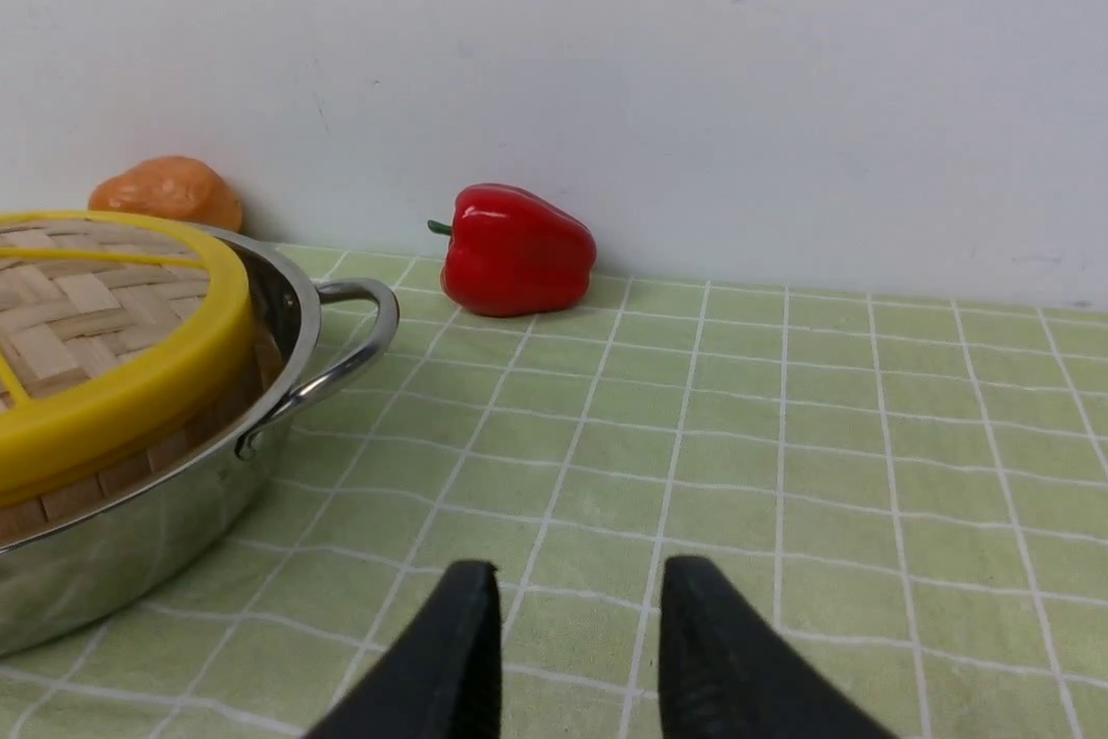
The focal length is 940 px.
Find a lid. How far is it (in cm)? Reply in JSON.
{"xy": [63, 322], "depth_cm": 34.8}
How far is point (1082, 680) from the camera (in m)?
0.329
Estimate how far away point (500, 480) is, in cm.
42.6
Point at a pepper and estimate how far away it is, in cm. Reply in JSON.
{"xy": [519, 260], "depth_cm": 53.2}
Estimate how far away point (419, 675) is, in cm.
8.7
